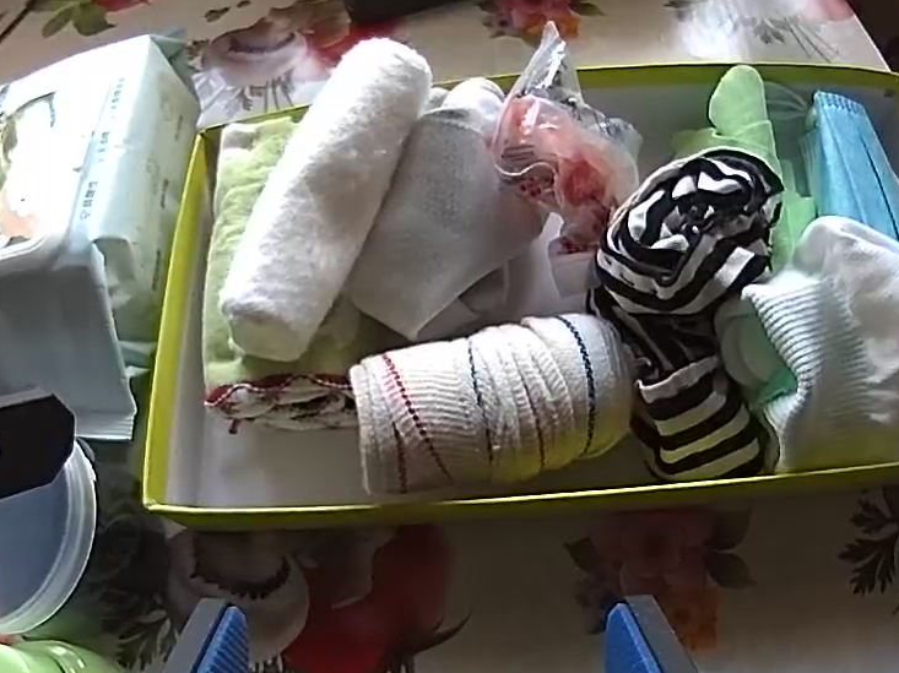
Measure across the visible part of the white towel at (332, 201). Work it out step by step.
Actual size ≈ 3.3 cm
Endpoints: (271, 173), (373, 221)
Apparent size = √((373 - 271)² + (221 - 173)²) = 113 px
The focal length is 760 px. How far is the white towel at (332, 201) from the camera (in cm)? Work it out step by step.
Distance from the camera = focal length × actual size / apparent size = 760 × 3.3 / 113 = 22.2 cm
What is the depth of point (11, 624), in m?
0.192
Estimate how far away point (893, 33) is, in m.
0.366
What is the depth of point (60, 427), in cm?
13.8
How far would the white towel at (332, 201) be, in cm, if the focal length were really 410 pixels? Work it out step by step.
Distance from the camera = focal length × actual size / apparent size = 410 × 3.3 / 113 = 12.0 cm
